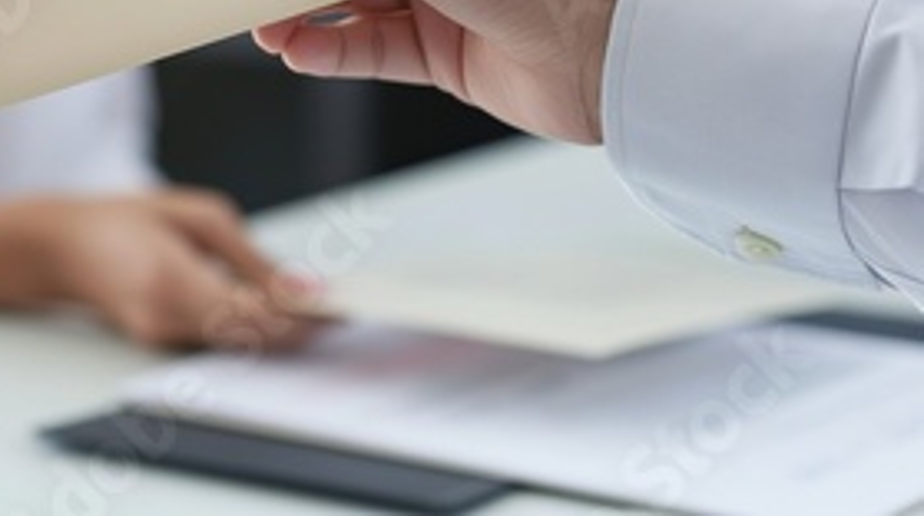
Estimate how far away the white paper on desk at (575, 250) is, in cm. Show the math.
Edge pixels: (311, 208), (847, 298)
Actual size ≈ 21.6 cm
Size in the image = √((847 - 311)² + (298 - 208)²) = 544 px
Focal length ≈ 4300 px
Depth = focal length × actual size / size in the image = 4300 × 21.6 / 544 = 170.7 cm
